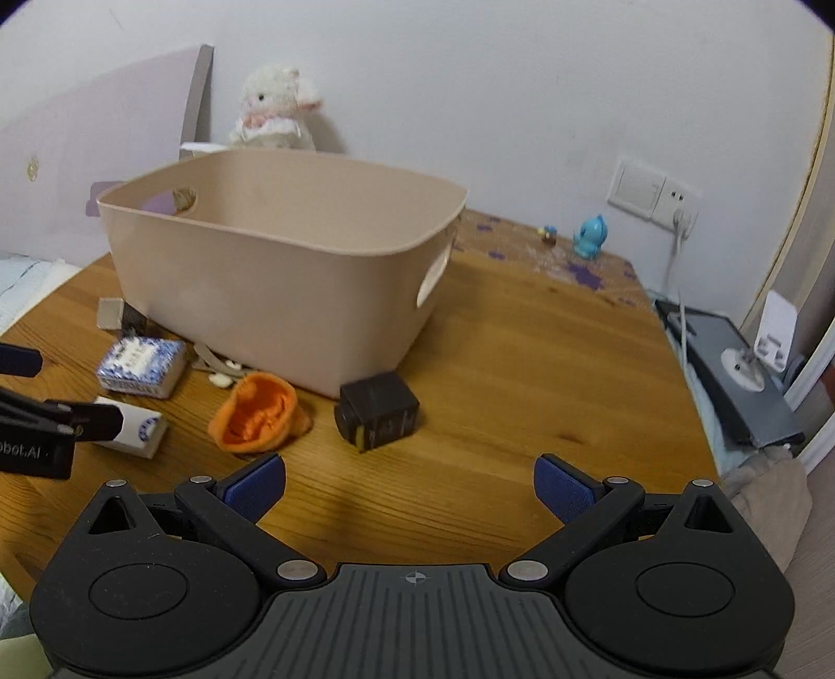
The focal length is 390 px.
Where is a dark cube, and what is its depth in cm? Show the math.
Pixel: (379, 410)
Edge pixels: (335, 423), (417, 399)
Apparent span = sqrt((417 - 335)^2 + (423 - 399)^2) = 85 px
Actual span ≈ 5.2 cm
Distance = focal length * actual span / apparent span = 390 * 5.2 / 85 = 23.9 cm
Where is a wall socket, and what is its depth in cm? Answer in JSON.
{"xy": [653, 196], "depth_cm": 53.1}
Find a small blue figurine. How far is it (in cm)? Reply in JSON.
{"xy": [590, 238], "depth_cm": 54.3}
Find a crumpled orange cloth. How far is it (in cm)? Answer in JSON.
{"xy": [259, 416], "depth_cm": 22.0}
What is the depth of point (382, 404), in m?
0.228
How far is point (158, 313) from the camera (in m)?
0.264
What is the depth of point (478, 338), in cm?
34.8
